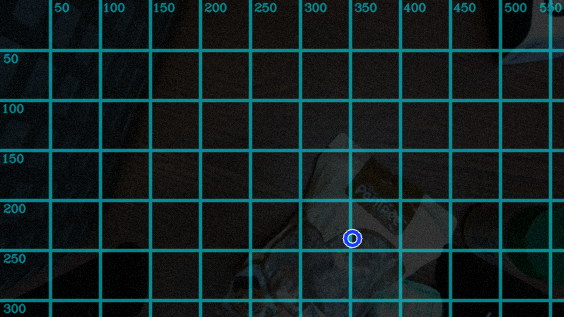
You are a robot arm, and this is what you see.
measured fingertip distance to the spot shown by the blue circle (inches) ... 8.0
